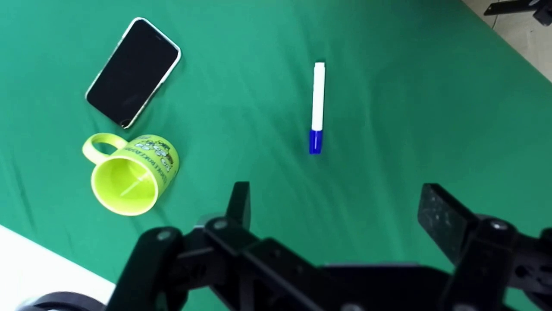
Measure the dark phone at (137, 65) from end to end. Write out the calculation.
True size ≈ 14.7 cm
Endpoints: (101, 112), (161, 34)
Size in pixels = √((161 − 101)² + (112 − 34)²) = 98 px
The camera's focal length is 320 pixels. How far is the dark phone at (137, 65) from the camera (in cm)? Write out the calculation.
Depth = focal length × true size / size in pixels = 320 × 14.7 / 98 = 48.0 cm
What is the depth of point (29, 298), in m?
0.637
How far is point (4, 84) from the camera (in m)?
0.460
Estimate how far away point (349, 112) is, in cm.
46.4
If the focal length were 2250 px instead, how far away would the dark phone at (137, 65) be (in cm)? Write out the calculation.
Depth = focal length × true size / size in pixels = 2250 × 14.7 / 98 = 337.5 cm
